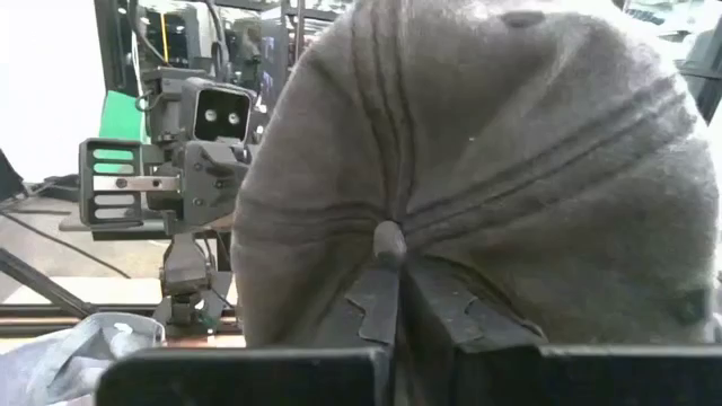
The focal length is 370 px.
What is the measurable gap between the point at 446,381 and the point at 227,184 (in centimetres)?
23.1

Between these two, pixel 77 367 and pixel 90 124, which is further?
pixel 90 124

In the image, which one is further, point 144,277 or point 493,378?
point 144,277

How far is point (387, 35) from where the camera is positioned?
94 millimetres

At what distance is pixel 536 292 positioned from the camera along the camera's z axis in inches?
3.88

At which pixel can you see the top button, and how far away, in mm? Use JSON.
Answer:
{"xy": [389, 239], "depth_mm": 102}

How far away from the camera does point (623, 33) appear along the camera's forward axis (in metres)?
0.09

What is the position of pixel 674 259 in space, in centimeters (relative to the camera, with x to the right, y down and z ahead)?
(7.7, 1.4, 9.1)

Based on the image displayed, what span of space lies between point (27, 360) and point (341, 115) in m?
0.76

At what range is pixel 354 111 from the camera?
0.10 meters

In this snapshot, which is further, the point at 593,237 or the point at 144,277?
the point at 144,277

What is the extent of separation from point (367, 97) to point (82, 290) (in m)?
0.95

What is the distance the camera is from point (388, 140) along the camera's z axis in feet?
0.34

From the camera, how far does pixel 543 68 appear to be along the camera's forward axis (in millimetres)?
91

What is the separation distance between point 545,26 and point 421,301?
0.240 ft

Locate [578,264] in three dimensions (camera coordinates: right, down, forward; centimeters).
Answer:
(5.6, 1.6, 9.6)

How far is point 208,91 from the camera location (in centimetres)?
28.9

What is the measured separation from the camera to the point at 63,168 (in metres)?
3.15
